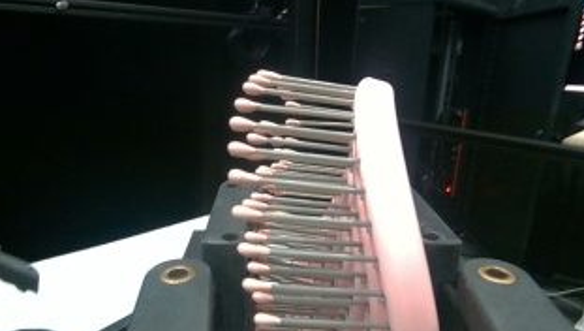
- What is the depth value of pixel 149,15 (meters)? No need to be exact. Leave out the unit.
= 1.13
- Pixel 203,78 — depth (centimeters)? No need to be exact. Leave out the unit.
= 137
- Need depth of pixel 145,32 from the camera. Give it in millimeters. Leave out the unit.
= 1215
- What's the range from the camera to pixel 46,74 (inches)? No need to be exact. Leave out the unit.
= 42
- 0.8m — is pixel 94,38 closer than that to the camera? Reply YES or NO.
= NO
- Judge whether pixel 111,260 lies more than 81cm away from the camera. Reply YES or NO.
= NO
